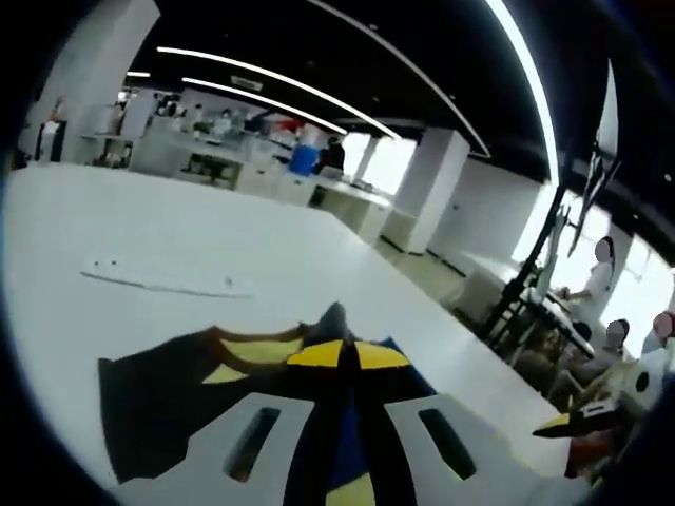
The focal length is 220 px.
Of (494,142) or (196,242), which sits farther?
(494,142)

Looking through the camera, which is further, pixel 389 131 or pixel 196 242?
pixel 389 131

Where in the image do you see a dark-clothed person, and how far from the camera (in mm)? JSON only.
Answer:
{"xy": [333, 153], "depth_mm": 4241}

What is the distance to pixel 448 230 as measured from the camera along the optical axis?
470.5 centimetres

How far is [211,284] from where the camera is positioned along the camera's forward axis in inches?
11.05

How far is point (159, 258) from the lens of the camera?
262mm

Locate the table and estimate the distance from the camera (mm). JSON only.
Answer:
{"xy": [317, 264], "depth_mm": 492}

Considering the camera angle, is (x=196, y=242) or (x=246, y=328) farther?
(x=196, y=242)

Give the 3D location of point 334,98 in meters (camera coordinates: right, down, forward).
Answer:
(-0.285, -3.614, 4.543)

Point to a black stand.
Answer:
[527,279]

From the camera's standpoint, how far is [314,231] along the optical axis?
2.271 ft

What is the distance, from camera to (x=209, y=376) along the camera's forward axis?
0.155m

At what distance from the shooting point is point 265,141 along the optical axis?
186.7 centimetres

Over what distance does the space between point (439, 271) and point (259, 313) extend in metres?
4.221

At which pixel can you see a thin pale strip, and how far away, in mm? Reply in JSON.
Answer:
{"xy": [158, 279], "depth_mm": 227}

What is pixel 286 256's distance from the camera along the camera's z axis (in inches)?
18.15

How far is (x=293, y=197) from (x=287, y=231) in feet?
5.717

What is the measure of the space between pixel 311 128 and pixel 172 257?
6.675 metres

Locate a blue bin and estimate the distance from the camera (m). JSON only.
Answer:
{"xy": [304, 160], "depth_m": 2.336}

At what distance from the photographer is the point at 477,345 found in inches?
15.99

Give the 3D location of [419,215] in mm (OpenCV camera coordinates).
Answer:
(1378, -621, 4080)

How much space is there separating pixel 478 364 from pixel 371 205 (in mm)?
2689
